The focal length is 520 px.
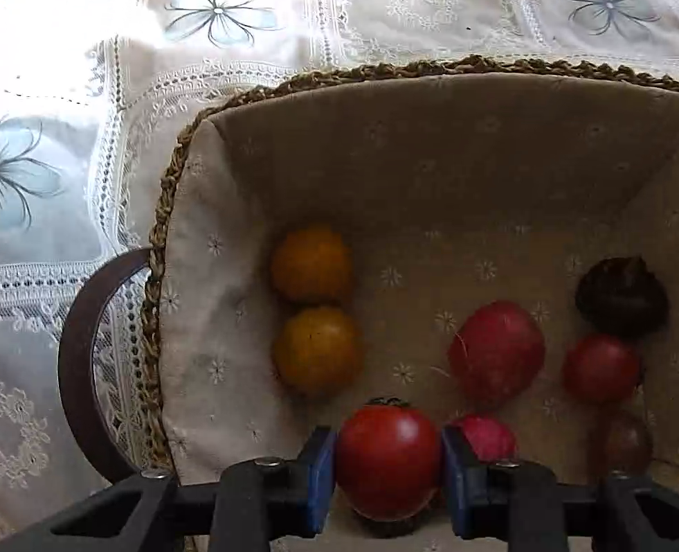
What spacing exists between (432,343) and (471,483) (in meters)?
0.141

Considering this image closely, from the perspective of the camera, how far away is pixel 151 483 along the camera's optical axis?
0.090m

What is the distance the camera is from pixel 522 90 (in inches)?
7.05

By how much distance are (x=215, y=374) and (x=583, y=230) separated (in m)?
0.196

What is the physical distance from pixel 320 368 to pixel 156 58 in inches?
8.02

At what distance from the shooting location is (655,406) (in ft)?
0.716

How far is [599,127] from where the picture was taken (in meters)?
0.192

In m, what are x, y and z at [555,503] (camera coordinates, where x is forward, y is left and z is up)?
(0.079, -0.038, -0.040)

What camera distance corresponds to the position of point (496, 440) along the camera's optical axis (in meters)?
0.199

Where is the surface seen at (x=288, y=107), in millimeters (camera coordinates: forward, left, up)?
(180, 19, 61)

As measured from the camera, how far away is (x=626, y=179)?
22.1cm

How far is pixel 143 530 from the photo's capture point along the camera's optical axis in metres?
0.073

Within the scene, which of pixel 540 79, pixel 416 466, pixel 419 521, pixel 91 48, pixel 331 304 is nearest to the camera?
pixel 416 466

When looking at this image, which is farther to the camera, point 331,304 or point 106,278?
point 331,304

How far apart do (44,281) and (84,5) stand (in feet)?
0.745

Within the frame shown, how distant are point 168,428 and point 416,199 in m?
0.146

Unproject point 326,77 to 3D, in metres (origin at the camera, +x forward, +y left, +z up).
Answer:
(0.181, 0.006, 0.073)

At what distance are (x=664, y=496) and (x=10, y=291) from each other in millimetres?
237

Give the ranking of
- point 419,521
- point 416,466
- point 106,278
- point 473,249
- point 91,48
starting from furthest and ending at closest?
1. point 91,48
2. point 473,249
3. point 419,521
4. point 106,278
5. point 416,466

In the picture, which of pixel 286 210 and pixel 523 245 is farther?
pixel 523 245

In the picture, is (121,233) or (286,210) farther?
(121,233)

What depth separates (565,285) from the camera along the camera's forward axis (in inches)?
9.58

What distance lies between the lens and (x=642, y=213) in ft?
0.746
